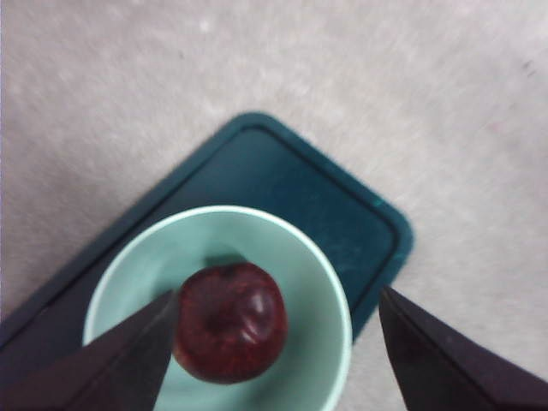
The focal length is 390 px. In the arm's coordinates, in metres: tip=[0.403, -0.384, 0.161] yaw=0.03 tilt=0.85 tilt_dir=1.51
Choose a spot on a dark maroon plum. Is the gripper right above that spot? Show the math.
Dark maroon plum: at (229, 321)
Spot straight below the gripper: (268, 339)
Gap right in the picture ~ -0.019 m
Gap up in the picture ~ 0.007 m
Picture right, in the arm's axes = (cos(yaw), sin(yaw)) = (cos(0.03), sin(0.03)) = (1.000, 0.030)
Picture up, in the arm's axes = (-sin(yaw), cos(yaw)) = (-0.030, 1.000)
Move = gap right * picture right + gap up * picture up = -0.019 * (1.000, 0.030) + 0.007 * (-0.030, 1.000) = (-0.019, 0.006) m
Goal = tip + move = (0.403, -0.384) + (-0.019, 0.006) = (0.384, -0.378) m
Length of the move = sqrt((-0.019)**2 + 0.006**2) = 0.01992 m
Lined up (within 0.02 m)? 0.01992 < 0.02, so yes
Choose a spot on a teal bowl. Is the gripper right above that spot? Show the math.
Teal bowl: at (318, 283)
Spot straight below the gripper: (268, 339)
Gap right in the picture ~ 0.027 m
Gap up in the picture ~ 0.029 m
Picture right, in the arm's axes = (cos(yaw), sin(yaw)) = (cos(0.03), sin(0.03)) = (1.000, 0.030)
Picture up, in the arm's axes = (-sin(yaw), cos(yaw)) = (-0.030, 1.000)
Move = gap right * picture right + gap up * picture up = 0.027 * (1.000, 0.030) + 0.029 * (-0.030, 1.000) = (0.026, 0.030) m
Goal = tip + move = (0.403, -0.384) + (0.026, 0.030) = (0.429, -0.354) m
Length of the move = sqrt(0.026**2 + 0.030**2) = 0.040 m
Lined up (within 0.02 m)? 0.040 >= 0.02, so no
